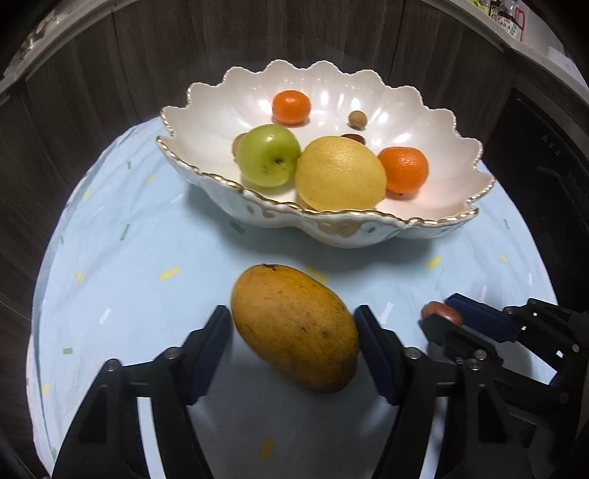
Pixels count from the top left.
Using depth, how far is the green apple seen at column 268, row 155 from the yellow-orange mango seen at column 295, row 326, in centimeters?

10.8

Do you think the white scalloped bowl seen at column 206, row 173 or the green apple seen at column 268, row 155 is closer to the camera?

white scalloped bowl

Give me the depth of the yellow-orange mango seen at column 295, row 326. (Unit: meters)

0.093

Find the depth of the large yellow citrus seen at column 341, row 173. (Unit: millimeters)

122

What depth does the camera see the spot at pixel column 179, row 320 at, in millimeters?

120

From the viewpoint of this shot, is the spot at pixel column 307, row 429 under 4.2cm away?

No

